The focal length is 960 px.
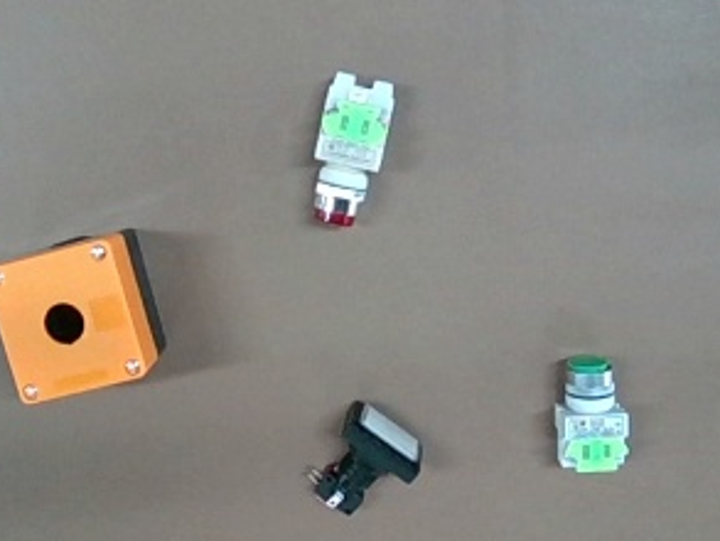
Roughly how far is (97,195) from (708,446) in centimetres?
39.7

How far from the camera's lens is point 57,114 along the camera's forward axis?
54.5cm

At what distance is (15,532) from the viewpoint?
58.5 centimetres

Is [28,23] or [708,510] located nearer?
[28,23]

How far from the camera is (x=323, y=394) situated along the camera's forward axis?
1.884 feet

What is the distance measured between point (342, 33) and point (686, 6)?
194 millimetres

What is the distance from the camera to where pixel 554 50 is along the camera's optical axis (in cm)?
54.5

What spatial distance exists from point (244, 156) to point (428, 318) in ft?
0.473

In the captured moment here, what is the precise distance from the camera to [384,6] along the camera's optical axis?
53.9 centimetres

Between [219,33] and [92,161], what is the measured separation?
10.5cm

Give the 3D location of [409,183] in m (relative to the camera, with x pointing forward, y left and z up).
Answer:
(0.555, -0.028, 0.050)

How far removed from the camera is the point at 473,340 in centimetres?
57.1

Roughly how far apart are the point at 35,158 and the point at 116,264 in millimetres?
101

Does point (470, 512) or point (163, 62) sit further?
point (470, 512)

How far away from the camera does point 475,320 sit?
569 millimetres

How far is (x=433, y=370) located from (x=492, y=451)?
0.063 m

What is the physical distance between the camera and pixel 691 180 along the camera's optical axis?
1.830 feet

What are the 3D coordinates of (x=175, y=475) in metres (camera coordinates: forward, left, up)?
(0.581, 0.114, -0.126)

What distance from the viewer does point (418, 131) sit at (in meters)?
0.551

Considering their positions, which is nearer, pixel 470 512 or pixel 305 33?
pixel 305 33

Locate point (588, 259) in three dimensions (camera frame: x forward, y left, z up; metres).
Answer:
(0.564, -0.134, 0.006)
